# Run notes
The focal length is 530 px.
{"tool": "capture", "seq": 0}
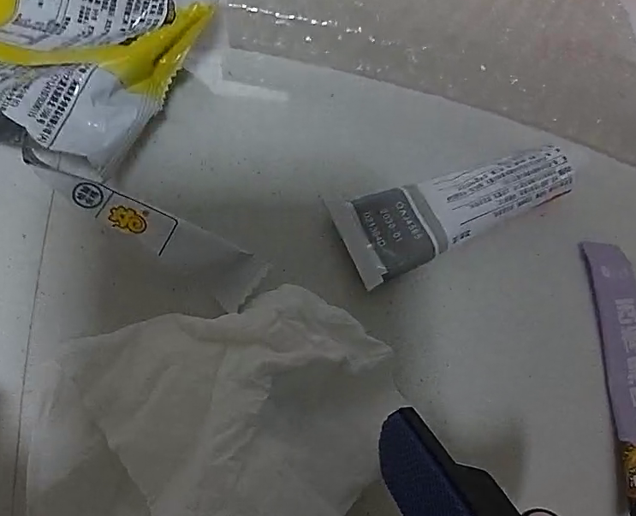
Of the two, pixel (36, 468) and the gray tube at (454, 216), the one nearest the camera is pixel (36, 468).
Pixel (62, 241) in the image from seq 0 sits 5.4 in from the camera.
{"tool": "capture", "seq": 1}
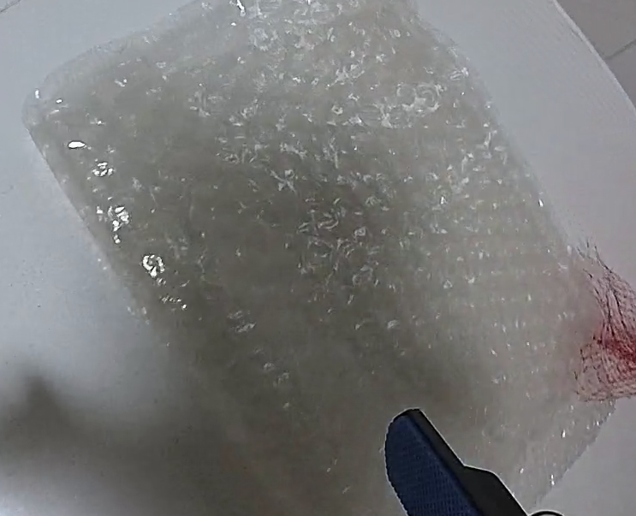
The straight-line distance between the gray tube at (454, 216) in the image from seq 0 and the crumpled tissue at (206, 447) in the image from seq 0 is 4.1 in.
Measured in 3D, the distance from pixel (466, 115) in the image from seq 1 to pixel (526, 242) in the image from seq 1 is 2.3 in.
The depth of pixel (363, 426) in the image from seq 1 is 6.7 in.
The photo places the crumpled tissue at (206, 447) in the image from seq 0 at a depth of 4.4 in.
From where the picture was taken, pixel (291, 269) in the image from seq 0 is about 5.9 in away.
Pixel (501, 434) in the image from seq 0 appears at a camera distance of 5.7 in.
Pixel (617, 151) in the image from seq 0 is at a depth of 8.3 in.
